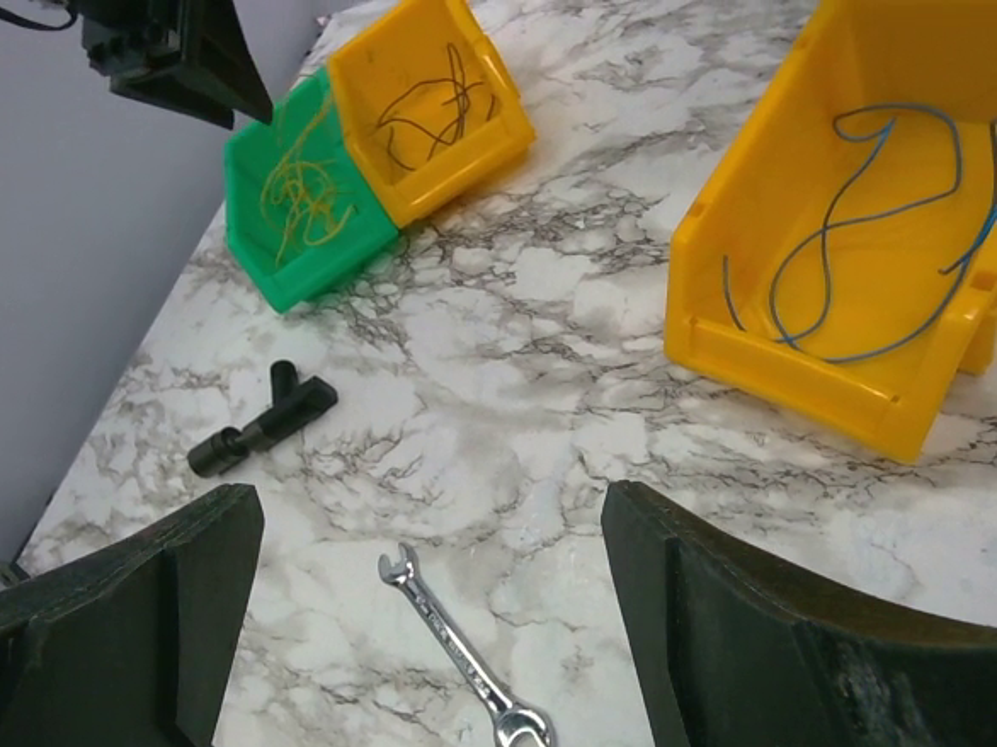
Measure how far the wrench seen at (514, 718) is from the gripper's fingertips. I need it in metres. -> That's about 0.220 m.
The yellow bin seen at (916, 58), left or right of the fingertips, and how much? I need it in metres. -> Approximately 0.217 m right.
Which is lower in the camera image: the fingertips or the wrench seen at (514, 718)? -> In the camera image, the wrench seen at (514, 718) appears lower than the fingertips.
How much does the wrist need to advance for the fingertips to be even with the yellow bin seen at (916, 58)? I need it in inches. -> About 9.2 in along the axis.
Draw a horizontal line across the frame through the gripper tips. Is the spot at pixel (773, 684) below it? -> Yes.
